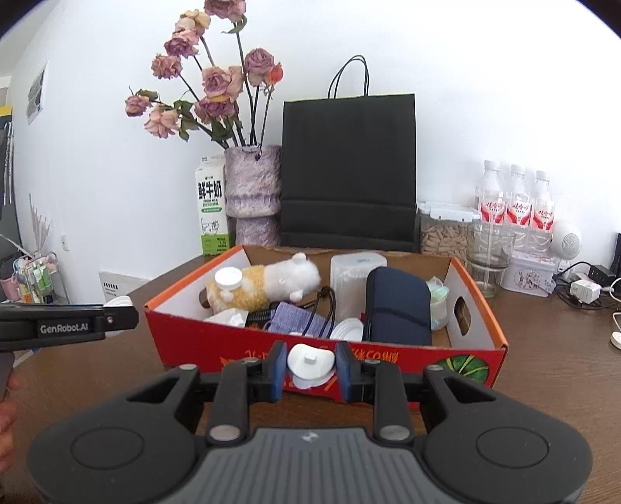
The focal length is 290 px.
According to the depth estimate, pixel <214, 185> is 599 mm from the camera.
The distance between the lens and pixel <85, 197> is 942 mm.
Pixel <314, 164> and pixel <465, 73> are 392 mm apart.
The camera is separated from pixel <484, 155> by 474 mm.
